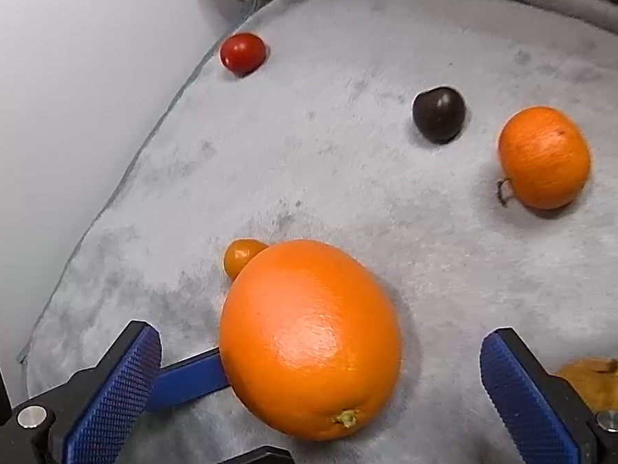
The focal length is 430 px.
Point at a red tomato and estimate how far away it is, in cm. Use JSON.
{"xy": [242, 51], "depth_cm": 28.5}
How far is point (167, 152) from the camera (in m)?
0.311
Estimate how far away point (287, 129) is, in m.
0.244
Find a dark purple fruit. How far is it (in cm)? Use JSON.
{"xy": [438, 111], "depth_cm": 17.4}
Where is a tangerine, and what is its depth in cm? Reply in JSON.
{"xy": [307, 336], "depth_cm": 12.1}
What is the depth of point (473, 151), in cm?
17.3
